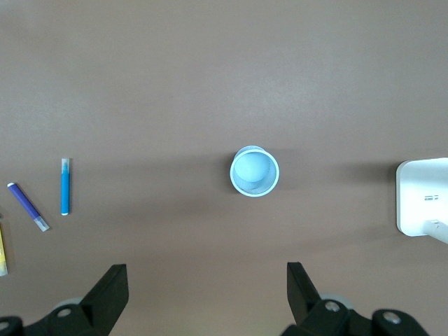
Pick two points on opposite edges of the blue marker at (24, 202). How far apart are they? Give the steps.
Actual span ≈ 13.1 cm
Edges: (10, 183), (46, 229)
Span in pixels = √((46 - 10)² + (229 - 183)²) = 58 px
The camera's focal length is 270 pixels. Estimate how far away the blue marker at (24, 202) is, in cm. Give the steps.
Depth = focal length · actual span / span in pixels = 270 · 13.1 / 58 = 61.0 cm
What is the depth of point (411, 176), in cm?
56.4
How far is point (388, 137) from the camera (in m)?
0.568
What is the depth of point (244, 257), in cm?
62.7
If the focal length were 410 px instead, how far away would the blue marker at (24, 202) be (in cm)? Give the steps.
Depth = focal length · actual span / span in pixels = 410 · 13.1 / 58 = 92.6 cm
